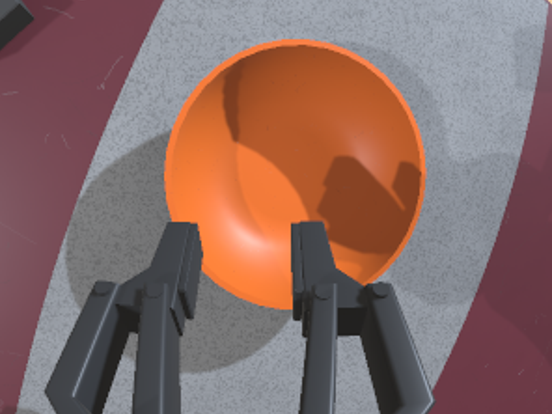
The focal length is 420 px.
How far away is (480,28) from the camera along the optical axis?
0.819 feet

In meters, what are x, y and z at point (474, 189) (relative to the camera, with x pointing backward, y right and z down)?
(-0.259, 0.131, -0.009)

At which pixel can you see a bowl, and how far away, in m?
[295, 165], 0.226 m

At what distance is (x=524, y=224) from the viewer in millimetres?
273

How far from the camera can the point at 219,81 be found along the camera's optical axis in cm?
18.7

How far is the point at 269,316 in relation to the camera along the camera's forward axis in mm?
237

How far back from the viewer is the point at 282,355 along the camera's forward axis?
0.241m

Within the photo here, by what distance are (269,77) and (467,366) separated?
0.797ft

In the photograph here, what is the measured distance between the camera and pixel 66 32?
196 millimetres

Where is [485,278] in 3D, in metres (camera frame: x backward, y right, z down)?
(-0.269, 0.145, 0.054)

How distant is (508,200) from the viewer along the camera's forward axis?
267 mm

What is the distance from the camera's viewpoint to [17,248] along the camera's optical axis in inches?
7.98
